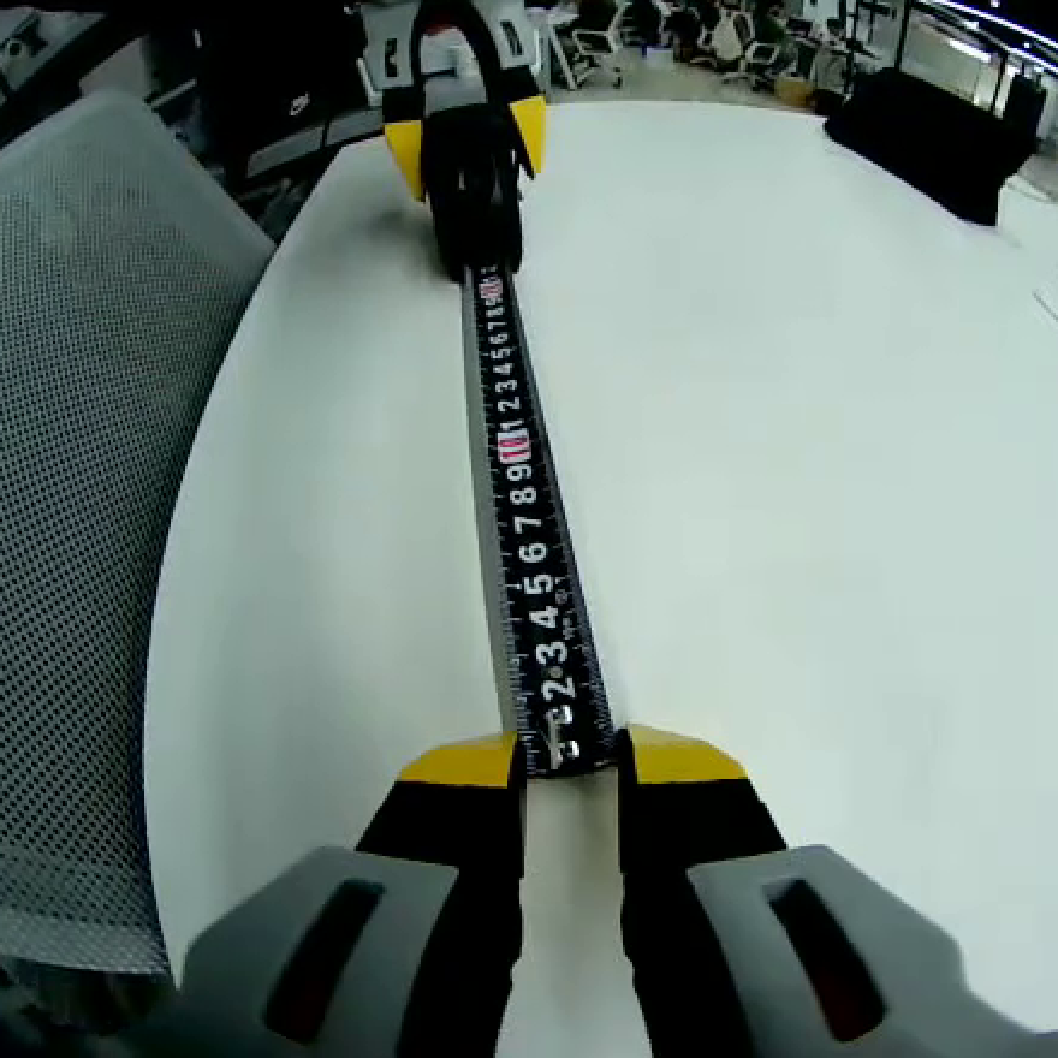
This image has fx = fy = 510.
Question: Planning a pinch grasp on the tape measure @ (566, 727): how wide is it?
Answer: 2.2 centimeters

